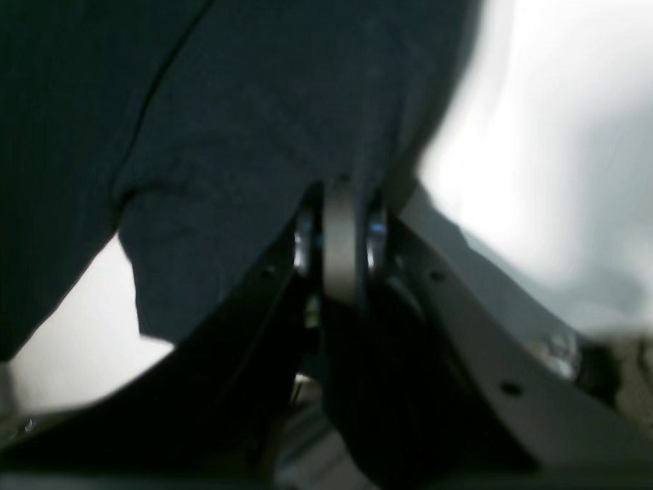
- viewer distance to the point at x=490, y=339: 2.5 inches.
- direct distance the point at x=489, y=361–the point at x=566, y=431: 0.5 inches.
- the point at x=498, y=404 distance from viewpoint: 2.0 inches.
